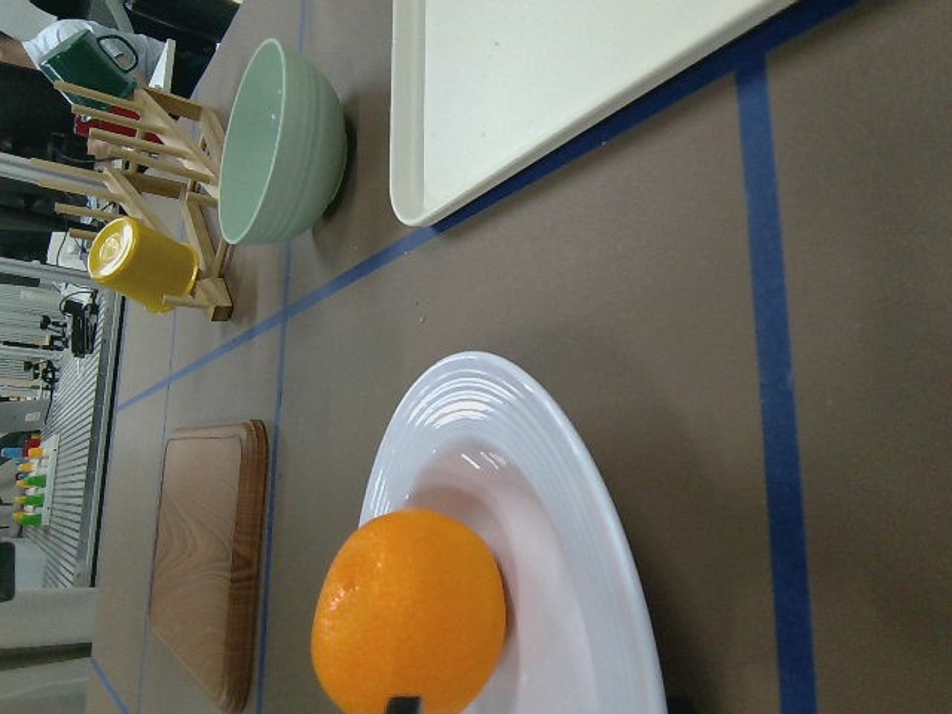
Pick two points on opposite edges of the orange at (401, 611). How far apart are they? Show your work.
Physical size ~ 6.4 cm
Edge pixels: (316, 611), (505, 611)
Size in pixels = 505 - 316 = 189 px
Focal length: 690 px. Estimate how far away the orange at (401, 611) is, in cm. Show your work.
Distance = focal length * physical size / size in pixels = 690 * 6.4 / 189 = 23.4 cm
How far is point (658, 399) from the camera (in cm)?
22.2
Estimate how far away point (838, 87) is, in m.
0.18
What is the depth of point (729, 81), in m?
0.21
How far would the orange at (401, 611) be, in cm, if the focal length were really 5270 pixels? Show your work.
Distance = focal length * physical size / size in pixels = 5270 * 6.4 / 189 = 178.5 cm
